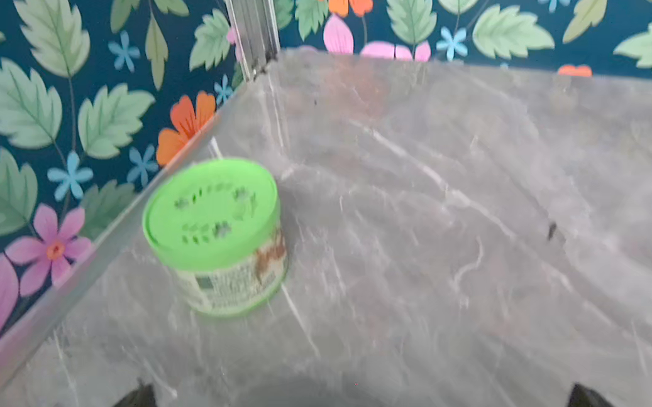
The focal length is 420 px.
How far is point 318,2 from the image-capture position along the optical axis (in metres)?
0.45

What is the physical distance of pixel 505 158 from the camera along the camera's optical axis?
0.31 metres

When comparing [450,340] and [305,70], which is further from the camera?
[305,70]

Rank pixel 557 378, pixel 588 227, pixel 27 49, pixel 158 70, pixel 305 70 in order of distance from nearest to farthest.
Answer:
pixel 557 378 < pixel 588 227 < pixel 27 49 < pixel 158 70 < pixel 305 70

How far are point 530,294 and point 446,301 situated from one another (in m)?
0.05

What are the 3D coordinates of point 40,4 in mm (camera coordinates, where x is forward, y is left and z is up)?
(288, 184, 123)

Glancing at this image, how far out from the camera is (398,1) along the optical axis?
42.1cm

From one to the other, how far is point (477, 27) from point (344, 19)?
0.473ft

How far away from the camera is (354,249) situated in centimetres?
26.6

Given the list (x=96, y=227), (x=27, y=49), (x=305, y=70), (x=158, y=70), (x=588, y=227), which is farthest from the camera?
(x=305, y=70)

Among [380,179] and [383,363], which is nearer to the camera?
[383,363]

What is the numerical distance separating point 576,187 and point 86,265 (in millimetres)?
331

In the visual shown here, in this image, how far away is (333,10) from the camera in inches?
17.89

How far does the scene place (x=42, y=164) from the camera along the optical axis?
31.1 centimetres

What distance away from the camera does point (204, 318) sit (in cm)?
24.8

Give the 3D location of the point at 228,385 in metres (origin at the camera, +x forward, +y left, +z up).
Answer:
(0.220, 0.046, -0.083)

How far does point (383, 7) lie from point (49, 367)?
0.39 metres

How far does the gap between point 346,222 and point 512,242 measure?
4.18 inches

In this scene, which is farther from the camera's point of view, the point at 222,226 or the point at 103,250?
the point at 103,250

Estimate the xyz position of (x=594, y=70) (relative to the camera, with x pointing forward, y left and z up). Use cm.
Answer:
(38.8, -26.9, 12.4)

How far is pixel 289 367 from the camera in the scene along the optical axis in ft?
0.72

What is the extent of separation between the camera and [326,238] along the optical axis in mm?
275

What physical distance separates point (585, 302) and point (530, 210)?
68 millimetres
